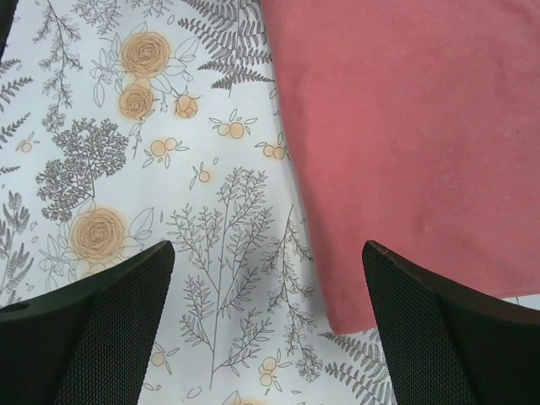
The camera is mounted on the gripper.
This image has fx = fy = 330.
The lateral shift required before the jaws line up with the pink cloth at (409, 97) is 10.1 centimetres to the right.
For the fingertips to be even with the pink cloth at (409, 97), the arm must advance 13.1 centimetres.
